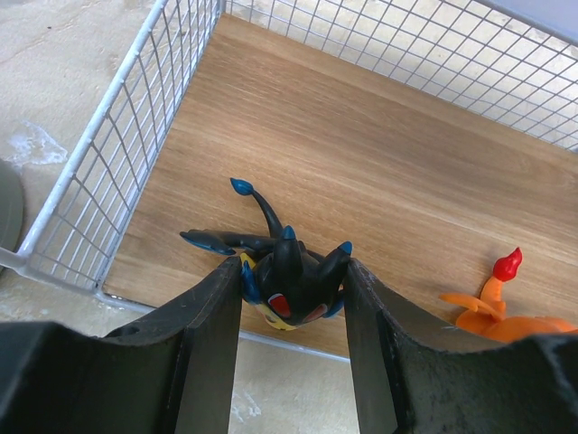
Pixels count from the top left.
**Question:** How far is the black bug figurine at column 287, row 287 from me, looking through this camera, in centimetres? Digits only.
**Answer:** 12.7

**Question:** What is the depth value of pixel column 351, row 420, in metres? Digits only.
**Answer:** 0.190

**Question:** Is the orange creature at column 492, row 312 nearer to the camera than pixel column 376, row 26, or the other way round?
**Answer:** orange creature at column 492, row 312

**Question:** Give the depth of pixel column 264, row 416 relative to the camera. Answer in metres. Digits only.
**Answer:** 0.180

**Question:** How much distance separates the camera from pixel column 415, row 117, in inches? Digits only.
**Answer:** 9.7

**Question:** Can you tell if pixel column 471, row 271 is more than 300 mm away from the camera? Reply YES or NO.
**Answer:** NO

